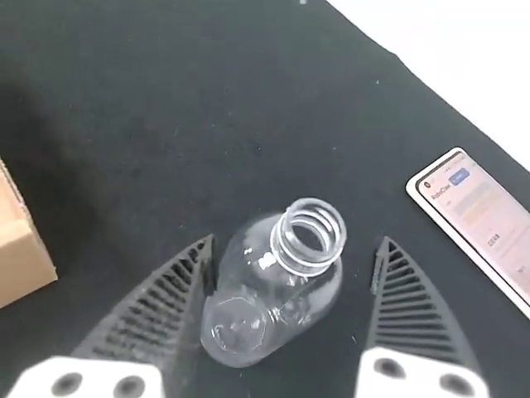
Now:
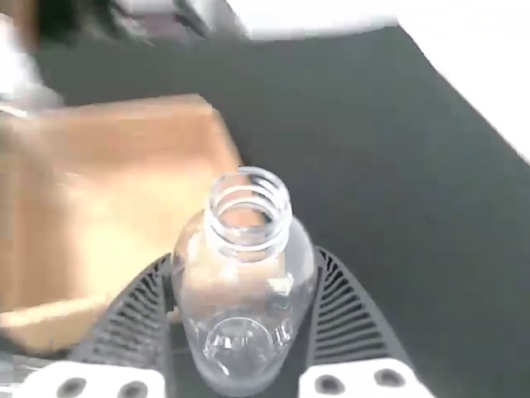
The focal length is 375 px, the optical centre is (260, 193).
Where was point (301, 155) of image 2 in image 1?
[119, 108]
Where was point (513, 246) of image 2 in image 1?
[386, 173]
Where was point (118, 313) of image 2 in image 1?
on the gripper
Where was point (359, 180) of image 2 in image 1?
[202, 128]
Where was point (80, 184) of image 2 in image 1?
out of view
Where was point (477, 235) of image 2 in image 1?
[347, 169]
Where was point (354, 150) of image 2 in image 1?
[192, 92]
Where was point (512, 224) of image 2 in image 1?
[382, 148]
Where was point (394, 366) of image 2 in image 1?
on the gripper
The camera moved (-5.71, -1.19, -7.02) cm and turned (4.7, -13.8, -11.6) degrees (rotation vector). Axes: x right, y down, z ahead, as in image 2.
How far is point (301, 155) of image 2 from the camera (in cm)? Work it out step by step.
In image 1: (119, 108)
Lens distortion: small
Corrected for the turn = (119, 108) rotated by (-4.7, 13.8, 11.6) degrees = (231, 127)
Disparity in x = 231 - 301 = -70 px
Pixels from centre = 231 - 260 = -29 px
Depth = (focal length * move right - pixels from centre * move ahead) / disparity = (375 * (-5.71) - (-29) * (-7.02)) / (-70) = (-2141.25 - 203.58) / (-70) = -2344.83 / (-70) = 33.5 cm
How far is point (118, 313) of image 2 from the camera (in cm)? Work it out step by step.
In image 1: it moves with the camera, so can't triangulate
Estimated depth ~ 9.5 cm
